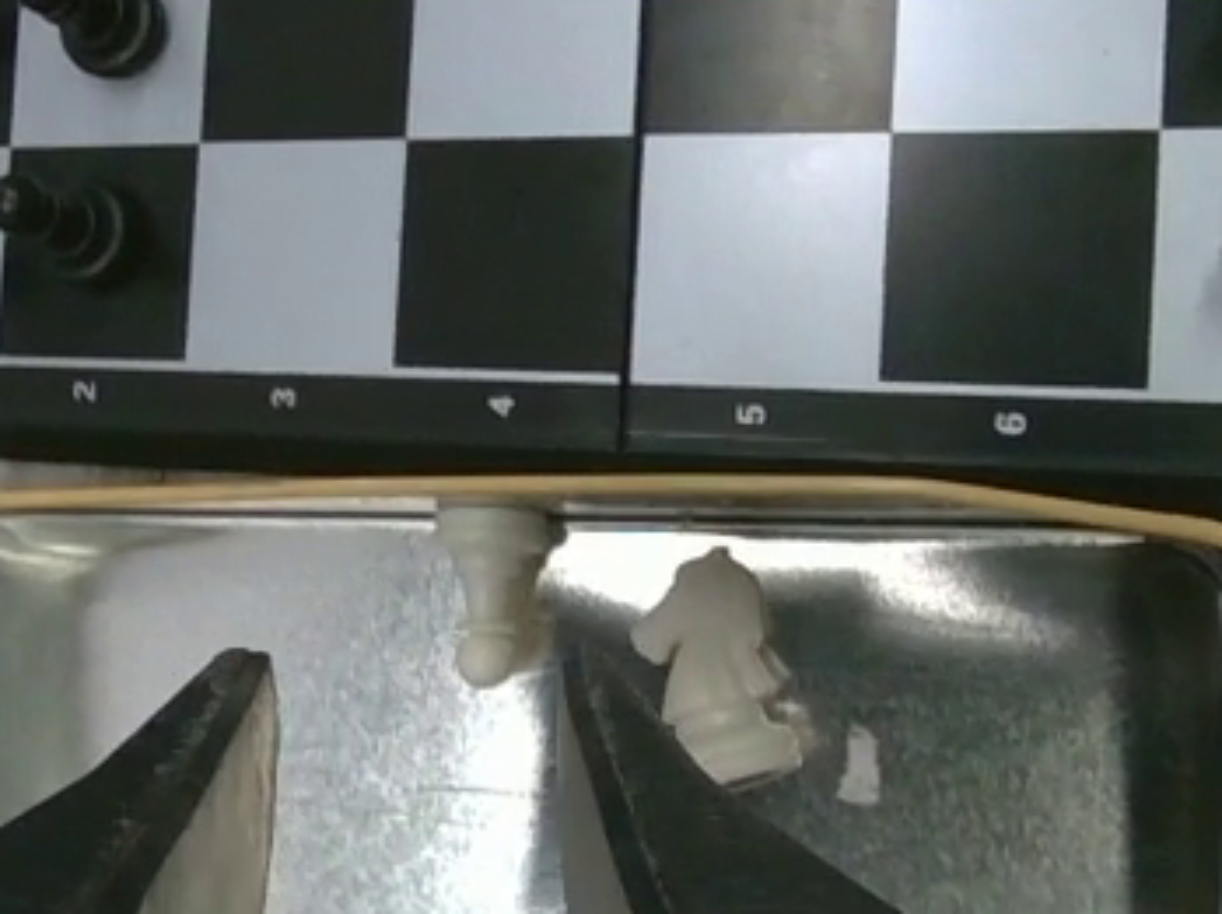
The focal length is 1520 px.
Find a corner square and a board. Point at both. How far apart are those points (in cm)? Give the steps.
Corner square: pixel (519, 215), depth ~ 20.3 cm
Board: pixel (705, 131), depth ~ 19.6 cm
Difference in the image plane ~ 2.6 cm
Depth difference = 20.3 - 19.6 = 0.7 cm
Total distance = sqrt(difference in the image plane**2 + depth difference**2) = sqrt(2.6**2 + 0.7**2) = 2.7 cm
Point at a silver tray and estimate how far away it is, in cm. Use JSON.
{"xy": [1066, 670], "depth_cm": 19.4}
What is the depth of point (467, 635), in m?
0.212
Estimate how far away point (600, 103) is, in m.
0.201
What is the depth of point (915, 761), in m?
0.199
